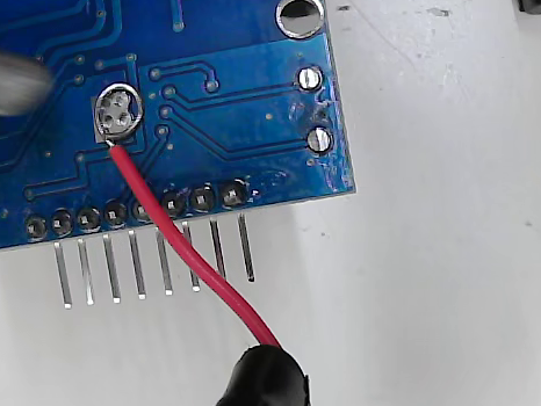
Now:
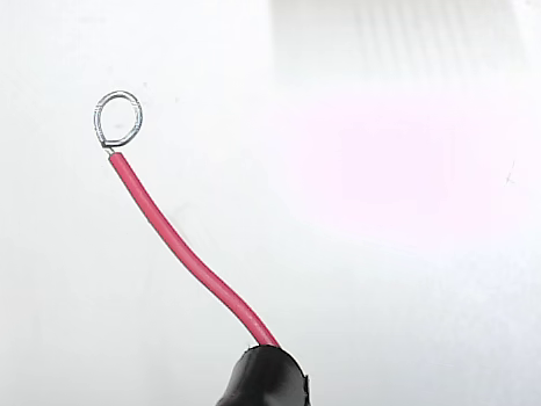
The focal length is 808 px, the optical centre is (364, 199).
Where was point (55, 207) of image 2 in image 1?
out of view
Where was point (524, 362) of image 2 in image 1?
out of view
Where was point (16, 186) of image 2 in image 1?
out of view
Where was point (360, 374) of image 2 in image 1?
out of view
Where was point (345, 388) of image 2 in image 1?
out of view
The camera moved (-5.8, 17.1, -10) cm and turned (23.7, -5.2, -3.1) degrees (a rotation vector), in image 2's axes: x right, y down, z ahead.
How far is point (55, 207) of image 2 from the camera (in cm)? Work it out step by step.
In image 1: out of view, so can't triangulate
Depth ≈ 26.2 cm
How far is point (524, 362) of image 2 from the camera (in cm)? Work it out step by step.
In image 1: out of view, so can't triangulate
Depth ≈ 23.7 cm
